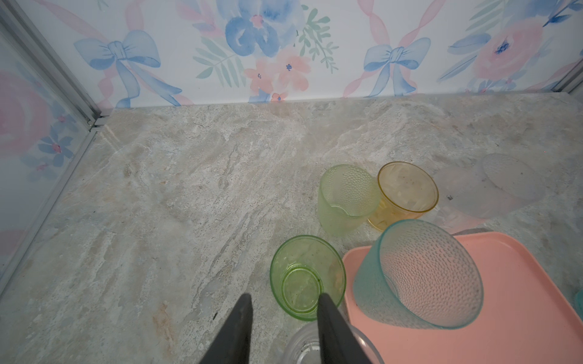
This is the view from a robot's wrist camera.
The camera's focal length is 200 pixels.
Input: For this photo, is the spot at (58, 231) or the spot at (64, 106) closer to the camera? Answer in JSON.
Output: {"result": "spot at (58, 231)"}
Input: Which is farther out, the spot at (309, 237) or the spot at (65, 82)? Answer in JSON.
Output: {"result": "spot at (65, 82)"}
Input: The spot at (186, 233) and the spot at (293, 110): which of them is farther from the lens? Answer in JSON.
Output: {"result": "spot at (293, 110)"}
